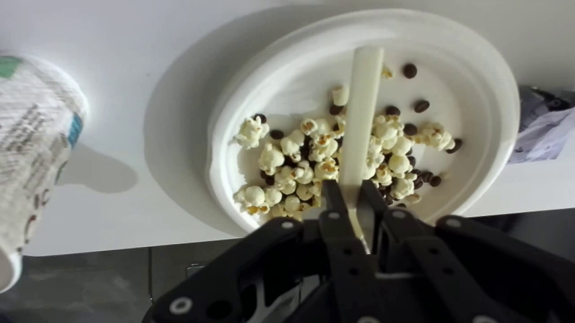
**Depth estimate for the spot at pixel (77,301), please. Round it.**
~188cm

**Which of these is closer to the viewer: the spot at pixel (227,24) or the spot at pixel (139,208)?**
the spot at pixel (227,24)

**Estimate the camera's range to the spot at pixel (559,59). Round it.**
~21cm

